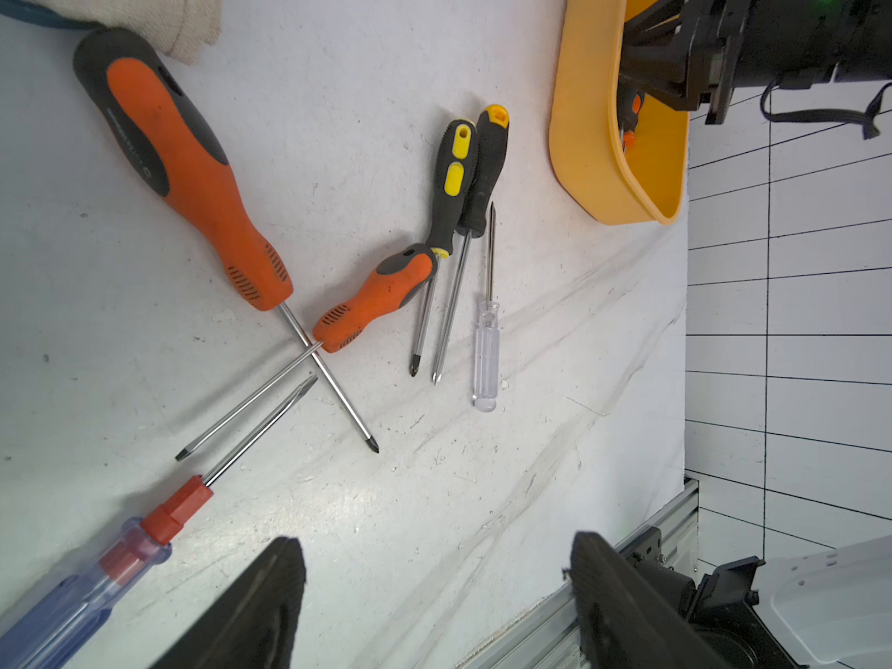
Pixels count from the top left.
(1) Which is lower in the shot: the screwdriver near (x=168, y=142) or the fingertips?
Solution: the fingertips
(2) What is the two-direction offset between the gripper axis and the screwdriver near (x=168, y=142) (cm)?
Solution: 8.8 left and 8.5 up
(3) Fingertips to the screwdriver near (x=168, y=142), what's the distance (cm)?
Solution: 14.7
